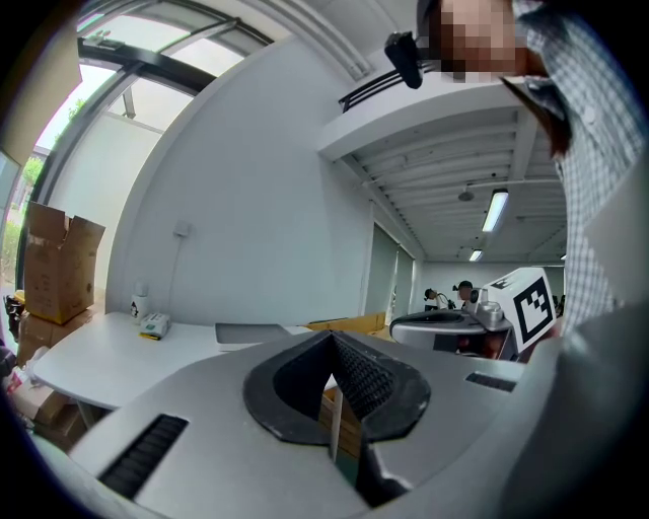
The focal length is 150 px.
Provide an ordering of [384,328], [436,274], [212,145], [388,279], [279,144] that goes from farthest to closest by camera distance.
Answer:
1. [436,274]
2. [388,279]
3. [384,328]
4. [279,144]
5. [212,145]

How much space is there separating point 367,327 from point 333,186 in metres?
1.918

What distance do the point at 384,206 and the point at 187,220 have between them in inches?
98.12

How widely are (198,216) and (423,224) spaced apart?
3.679m

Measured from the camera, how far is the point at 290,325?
120.7cm

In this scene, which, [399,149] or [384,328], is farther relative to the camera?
[384,328]

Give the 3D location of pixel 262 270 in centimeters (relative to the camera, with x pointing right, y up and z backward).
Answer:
(-45.8, -8.3, -104.6)

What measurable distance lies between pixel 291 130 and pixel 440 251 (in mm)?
5118

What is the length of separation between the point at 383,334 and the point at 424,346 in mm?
2308

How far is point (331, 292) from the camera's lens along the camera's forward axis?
156.9 cm

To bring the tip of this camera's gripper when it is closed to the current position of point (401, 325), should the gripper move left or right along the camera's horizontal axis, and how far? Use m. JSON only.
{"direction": "right", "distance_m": 0.083}

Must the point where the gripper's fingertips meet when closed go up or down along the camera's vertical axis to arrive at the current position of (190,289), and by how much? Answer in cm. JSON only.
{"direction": "down", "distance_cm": 12.6}

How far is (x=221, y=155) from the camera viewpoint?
2.597ft

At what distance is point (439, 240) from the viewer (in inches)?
138.31

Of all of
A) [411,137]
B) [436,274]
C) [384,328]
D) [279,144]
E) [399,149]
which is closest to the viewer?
[279,144]

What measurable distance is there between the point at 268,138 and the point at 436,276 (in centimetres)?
558.4

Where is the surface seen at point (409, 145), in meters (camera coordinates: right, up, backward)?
(0.926, 1.267, -1.350)

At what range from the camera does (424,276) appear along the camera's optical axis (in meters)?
4.682

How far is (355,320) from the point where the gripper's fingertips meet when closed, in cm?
186.9

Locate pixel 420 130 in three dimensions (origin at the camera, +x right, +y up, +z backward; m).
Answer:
(0.958, 1.309, -1.130)

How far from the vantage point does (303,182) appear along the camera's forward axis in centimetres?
130.1

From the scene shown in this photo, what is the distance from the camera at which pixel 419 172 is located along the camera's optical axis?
168.0 centimetres

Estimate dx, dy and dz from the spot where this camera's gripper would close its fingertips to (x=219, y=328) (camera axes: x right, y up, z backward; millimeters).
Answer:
(-554, -308, -541)

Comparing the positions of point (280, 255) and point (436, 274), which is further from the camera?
point (436, 274)

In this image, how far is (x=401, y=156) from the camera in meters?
1.530

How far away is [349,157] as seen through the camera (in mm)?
1630

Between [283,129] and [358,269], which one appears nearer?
[283,129]
